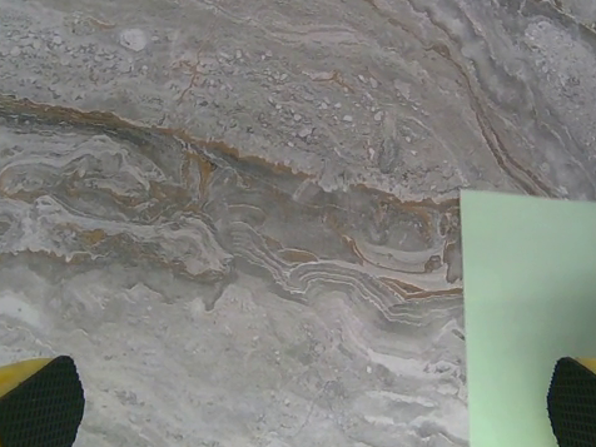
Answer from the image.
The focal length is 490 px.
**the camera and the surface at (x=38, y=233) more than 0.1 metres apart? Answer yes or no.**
yes

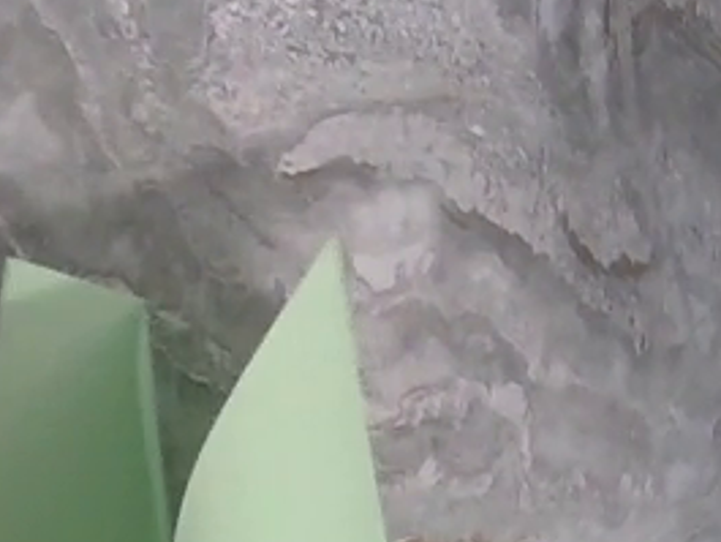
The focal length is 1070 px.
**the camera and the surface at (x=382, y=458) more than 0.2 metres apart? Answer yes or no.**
no

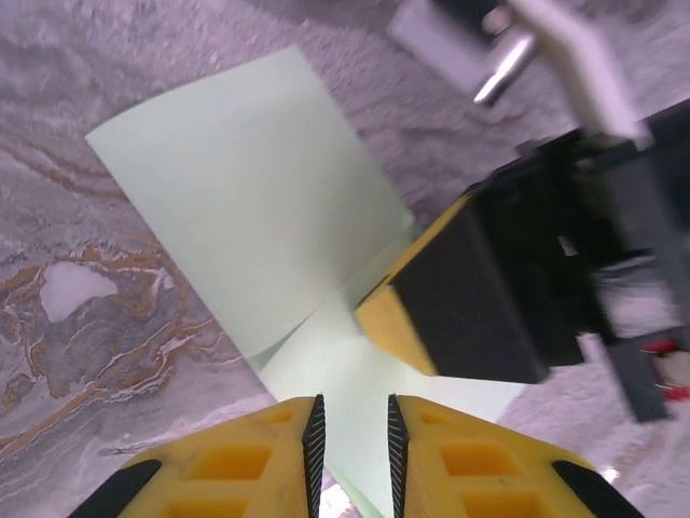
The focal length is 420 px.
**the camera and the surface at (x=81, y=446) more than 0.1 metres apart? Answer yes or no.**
yes

